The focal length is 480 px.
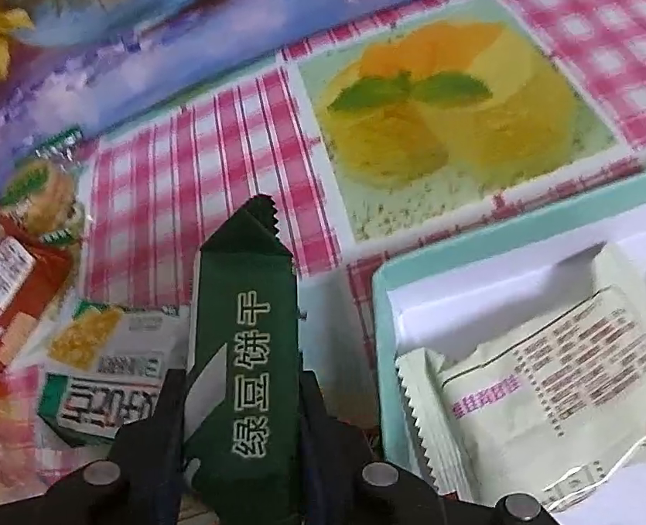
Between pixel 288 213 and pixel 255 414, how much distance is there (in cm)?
10.8

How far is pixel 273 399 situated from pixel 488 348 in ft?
0.20

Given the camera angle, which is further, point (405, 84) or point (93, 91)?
point (93, 91)

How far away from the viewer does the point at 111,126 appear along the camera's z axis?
262 millimetres

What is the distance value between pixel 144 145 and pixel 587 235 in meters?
0.22

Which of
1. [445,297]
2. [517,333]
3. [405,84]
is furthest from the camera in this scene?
[405,84]

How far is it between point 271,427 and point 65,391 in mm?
102

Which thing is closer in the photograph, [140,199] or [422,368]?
[422,368]

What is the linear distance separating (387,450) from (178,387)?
54mm

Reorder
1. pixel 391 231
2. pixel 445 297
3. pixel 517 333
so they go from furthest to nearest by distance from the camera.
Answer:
pixel 391 231
pixel 445 297
pixel 517 333

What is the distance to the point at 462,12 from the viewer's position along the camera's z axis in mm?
216

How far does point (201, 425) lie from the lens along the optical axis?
0.315 feet

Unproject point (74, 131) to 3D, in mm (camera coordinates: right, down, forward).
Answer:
(-147, -80, 250)

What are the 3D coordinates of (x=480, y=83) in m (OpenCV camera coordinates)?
(0.072, -0.077, 0.192)

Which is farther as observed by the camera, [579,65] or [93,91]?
[93,91]

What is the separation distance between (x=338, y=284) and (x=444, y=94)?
97 mm

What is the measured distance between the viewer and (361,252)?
0.17 metres

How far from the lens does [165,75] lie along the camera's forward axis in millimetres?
243

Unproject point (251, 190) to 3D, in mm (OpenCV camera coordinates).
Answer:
(-31, -32, 204)

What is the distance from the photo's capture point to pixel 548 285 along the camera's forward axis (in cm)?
14.2

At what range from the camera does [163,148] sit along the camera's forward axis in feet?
0.78

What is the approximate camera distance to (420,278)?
0.458ft

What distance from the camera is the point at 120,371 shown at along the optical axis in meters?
0.15
